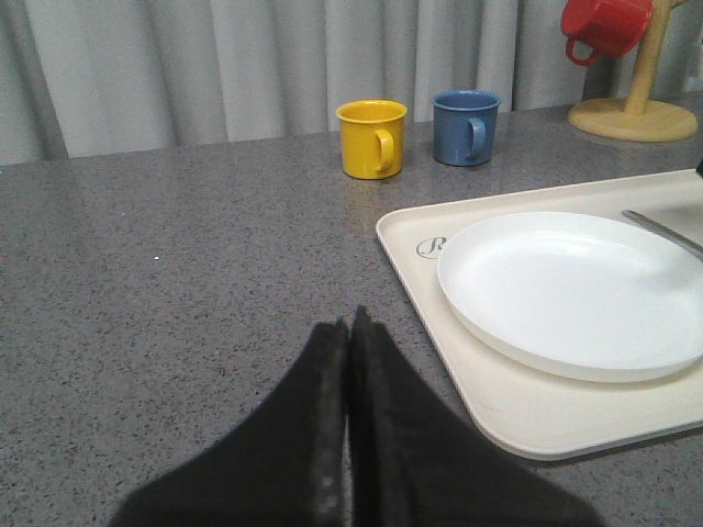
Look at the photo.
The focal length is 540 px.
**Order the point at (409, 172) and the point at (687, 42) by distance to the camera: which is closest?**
The point at (409, 172).

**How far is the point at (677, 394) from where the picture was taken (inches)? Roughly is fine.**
Approximately 12 in.

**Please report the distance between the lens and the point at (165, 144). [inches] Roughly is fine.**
Approximately 27 in.

